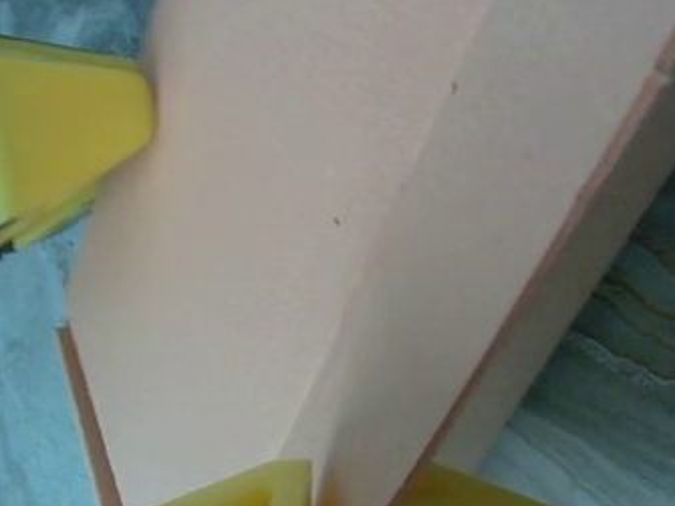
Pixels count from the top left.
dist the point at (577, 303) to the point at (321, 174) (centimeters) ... 4.9
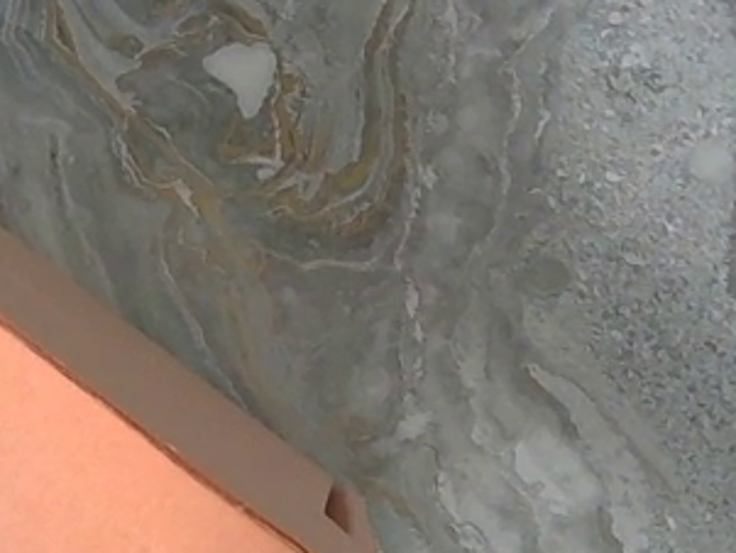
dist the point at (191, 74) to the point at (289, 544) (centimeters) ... 17.0
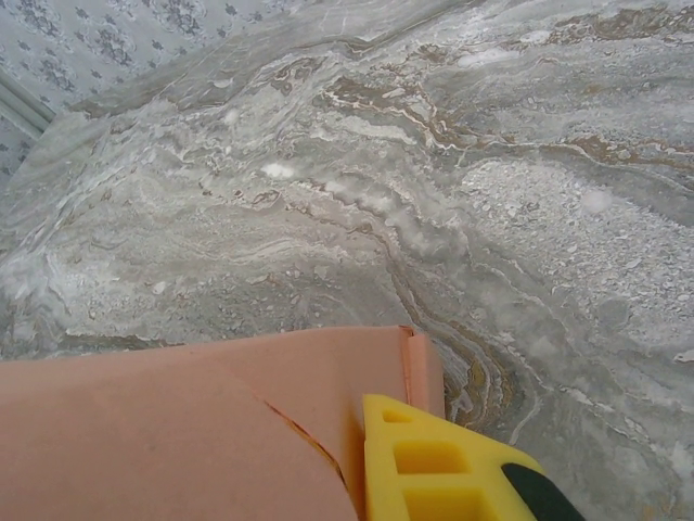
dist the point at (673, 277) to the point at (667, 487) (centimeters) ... 7.4
